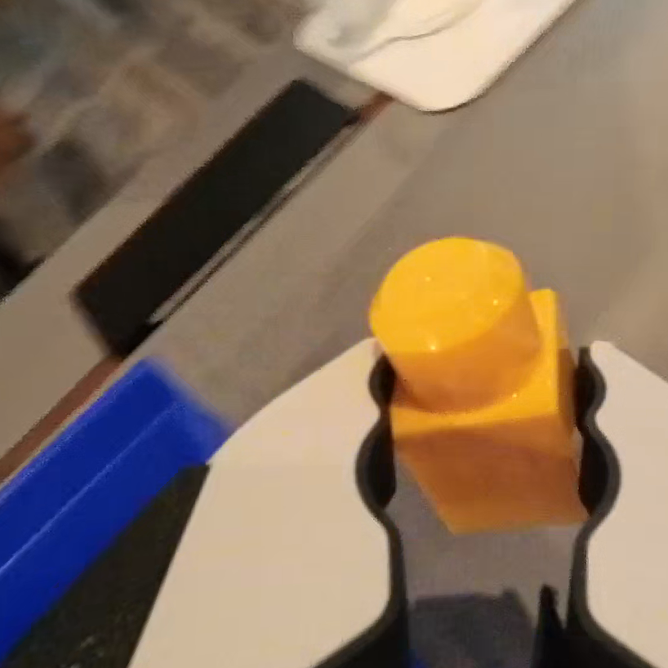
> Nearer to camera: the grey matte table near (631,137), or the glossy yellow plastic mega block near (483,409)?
I'd say the glossy yellow plastic mega block.
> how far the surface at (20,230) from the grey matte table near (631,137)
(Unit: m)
Just about 2.175 metres.
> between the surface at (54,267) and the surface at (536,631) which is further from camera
Farther: the surface at (54,267)
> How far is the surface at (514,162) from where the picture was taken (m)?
It's about 0.408 metres away.
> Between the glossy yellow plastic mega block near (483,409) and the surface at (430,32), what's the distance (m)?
Somewhere around 0.471 metres.
